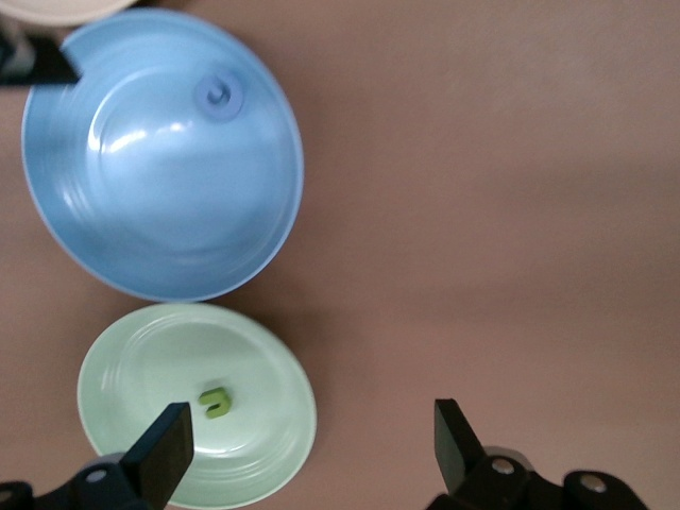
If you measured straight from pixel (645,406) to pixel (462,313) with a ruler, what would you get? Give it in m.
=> 0.180 metres
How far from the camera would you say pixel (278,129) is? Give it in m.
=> 0.291 metres
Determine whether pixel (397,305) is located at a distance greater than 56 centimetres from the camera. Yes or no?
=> no
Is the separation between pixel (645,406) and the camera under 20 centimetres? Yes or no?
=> no
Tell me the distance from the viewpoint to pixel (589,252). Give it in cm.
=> 31.2 centimetres
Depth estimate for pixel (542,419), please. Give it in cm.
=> 35.2 centimetres
